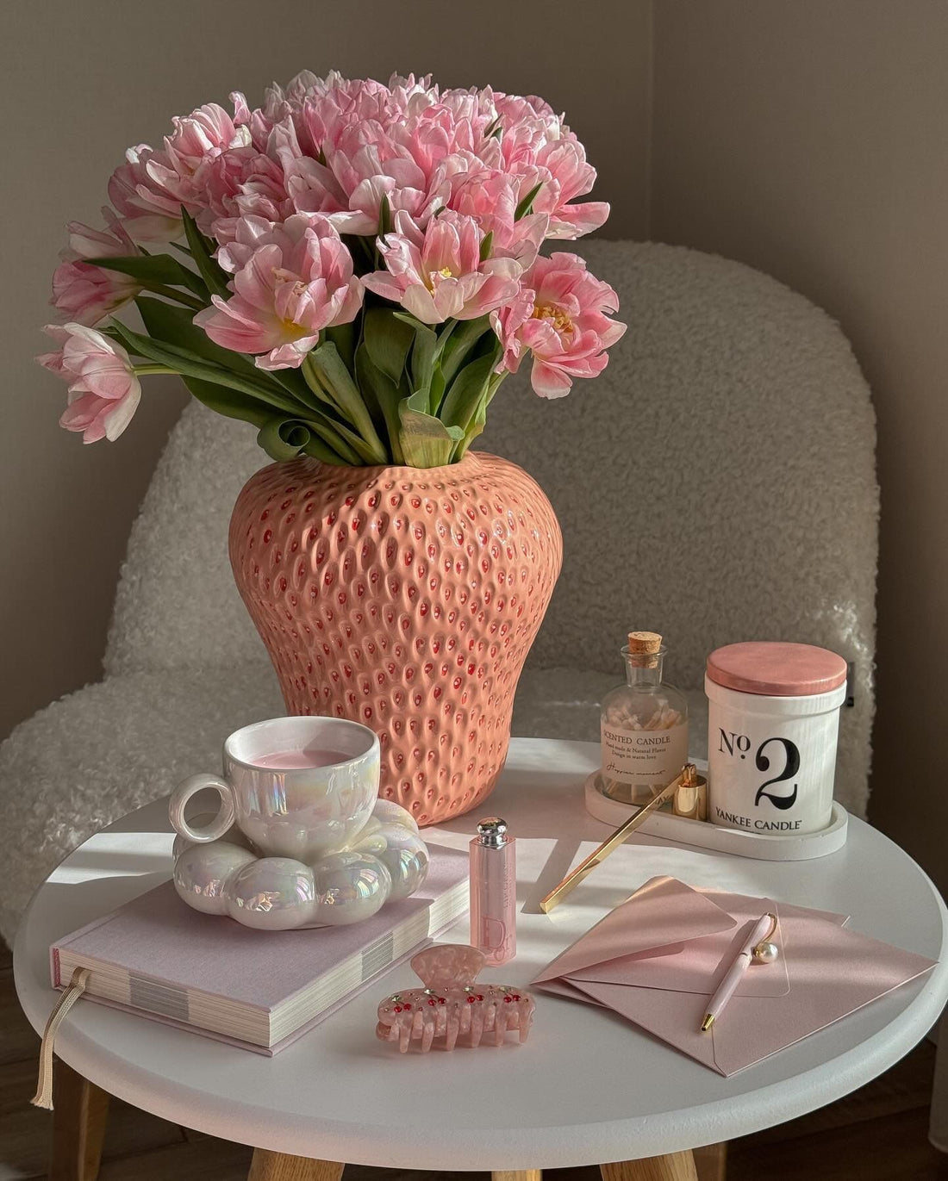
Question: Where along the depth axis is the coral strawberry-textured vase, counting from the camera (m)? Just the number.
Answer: 1.32

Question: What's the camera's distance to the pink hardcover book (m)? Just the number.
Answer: 1.16

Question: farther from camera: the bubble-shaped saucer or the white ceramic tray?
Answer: white ceramic tray

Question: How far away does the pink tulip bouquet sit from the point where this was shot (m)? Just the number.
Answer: 1.21

